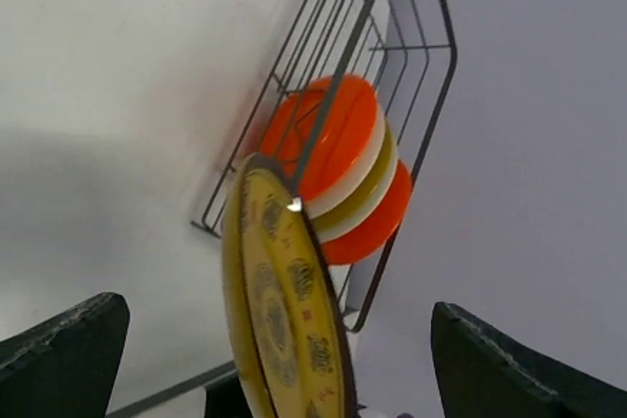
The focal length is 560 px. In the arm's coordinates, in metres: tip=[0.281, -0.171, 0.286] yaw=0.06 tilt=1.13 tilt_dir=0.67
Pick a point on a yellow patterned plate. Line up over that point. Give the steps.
Yellow patterned plate: pixel (289, 344)
Where the gripper would land: left of the image
Offset right in the image ≈ 0.091 m
Offset up in the image ≈ -0.070 m
Image right, in the arm's axes = (cos(yaw), sin(yaw)) = (cos(0.06), sin(0.06)) = (0.998, 0.060)
Image up, in the arm's axes = (-sin(yaw), cos(yaw)) = (-0.060, 0.998)
Move = offset right × image right + offset up × image up = 0.091 × (0.998, 0.060) + (-0.070) × (-0.060, 0.998) = (0.095, -0.064) m
Target = tip + move = (0.281, -0.171) + (0.095, -0.064) = (0.376, -0.235) m
Length of the move = √(0.095² + (-0.064)²) = 0.115 m
Lined up to begin with (within 0.02 m)? 0.115 ≥ 0.02, so no
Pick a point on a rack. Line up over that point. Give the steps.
Rack: pixel (360, 22)
Where the gripper would land: left of the image
Offset right in the image ≈ 0.395 m
Offset up in the image ≈ 0.087 m
Image right, in the arm's axes = (cos(yaw), sin(yaw)) = (cos(0.06), sin(0.06)) = (0.998, 0.060)
Image up, in the arm's axes = (-sin(yaw), cos(yaw)) = (-0.060, 0.998)
Move = offset right × image right + offset up × image up = 0.395 × (0.998, 0.060) + 0.087 × (-0.060, 0.998) = (0.389, 0.111) m
Target = tip + move = (0.281, -0.171) + (0.389, 0.111) = (0.670, -0.060) m
Length of the move = √(0.389² + 0.111²) = 0.405 m
Lined up to begin with (within 0.02 m)? 0.405 ≥ 0.02, so no
